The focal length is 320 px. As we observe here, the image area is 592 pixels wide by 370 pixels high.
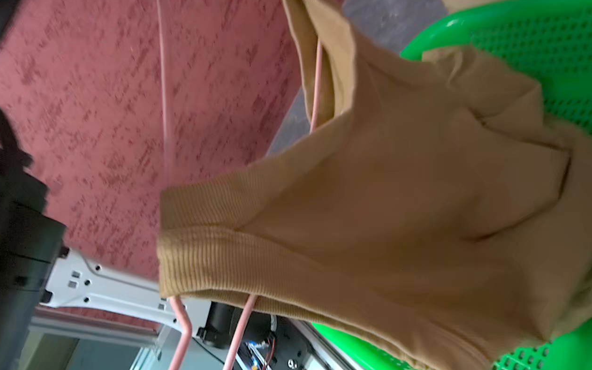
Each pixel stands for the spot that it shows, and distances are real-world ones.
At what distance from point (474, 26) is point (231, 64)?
457 millimetres

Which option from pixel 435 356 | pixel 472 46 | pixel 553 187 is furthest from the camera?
pixel 472 46

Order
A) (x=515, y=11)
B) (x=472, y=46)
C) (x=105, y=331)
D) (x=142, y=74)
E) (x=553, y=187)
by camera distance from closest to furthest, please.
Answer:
1. (x=553, y=187)
2. (x=515, y=11)
3. (x=472, y=46)
4. (x=142, y=74)
5. (x=105, y=331)

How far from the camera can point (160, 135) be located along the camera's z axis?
0.641m

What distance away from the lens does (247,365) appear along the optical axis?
0.512 meters

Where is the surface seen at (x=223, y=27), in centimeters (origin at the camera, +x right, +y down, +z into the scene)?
(-15.8, -30.5, 67.5)

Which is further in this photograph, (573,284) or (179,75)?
(179,75)

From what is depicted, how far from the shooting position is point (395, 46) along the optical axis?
23.66 inches

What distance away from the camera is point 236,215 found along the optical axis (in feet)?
0.470

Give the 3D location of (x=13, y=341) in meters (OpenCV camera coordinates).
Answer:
(-0.105, 0.054, 0.096)

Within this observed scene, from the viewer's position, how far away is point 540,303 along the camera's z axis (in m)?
0.264

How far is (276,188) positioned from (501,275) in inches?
8.28

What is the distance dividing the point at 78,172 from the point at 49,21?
24.1cm

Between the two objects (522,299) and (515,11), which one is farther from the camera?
(515,11)

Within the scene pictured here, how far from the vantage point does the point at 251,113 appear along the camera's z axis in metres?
0.765

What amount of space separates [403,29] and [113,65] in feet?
1.709

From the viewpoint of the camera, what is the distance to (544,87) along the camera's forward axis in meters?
0.419

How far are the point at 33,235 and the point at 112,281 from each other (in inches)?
10.22

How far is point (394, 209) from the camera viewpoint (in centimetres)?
22.7

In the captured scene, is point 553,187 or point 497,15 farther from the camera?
point 497,15

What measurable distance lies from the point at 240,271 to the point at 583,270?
27.5 centimetres

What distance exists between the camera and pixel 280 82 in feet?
2.607

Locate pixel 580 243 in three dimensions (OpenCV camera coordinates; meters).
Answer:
(0.217, 0.045, 0.284)
